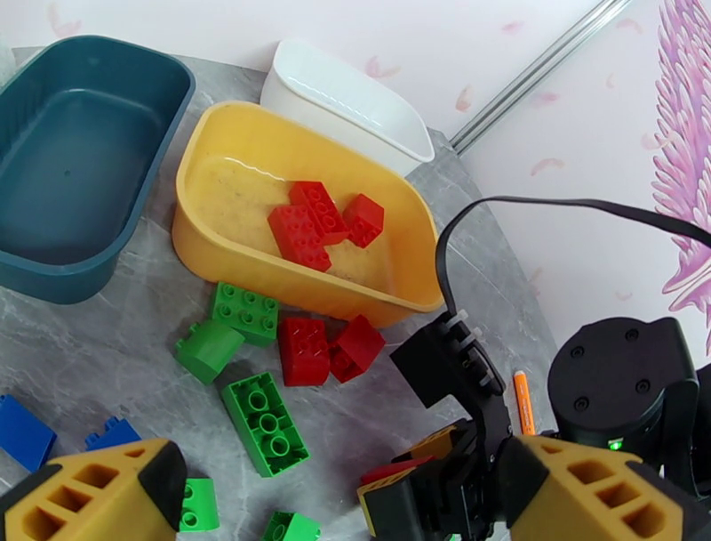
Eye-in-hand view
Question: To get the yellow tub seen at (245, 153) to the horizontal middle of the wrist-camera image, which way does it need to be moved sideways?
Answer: right

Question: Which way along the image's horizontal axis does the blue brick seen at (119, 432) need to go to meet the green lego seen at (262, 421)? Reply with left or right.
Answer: right

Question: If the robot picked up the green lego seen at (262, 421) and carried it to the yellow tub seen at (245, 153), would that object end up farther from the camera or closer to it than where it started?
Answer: farther

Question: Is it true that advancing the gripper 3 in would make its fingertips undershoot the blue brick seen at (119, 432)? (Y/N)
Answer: N

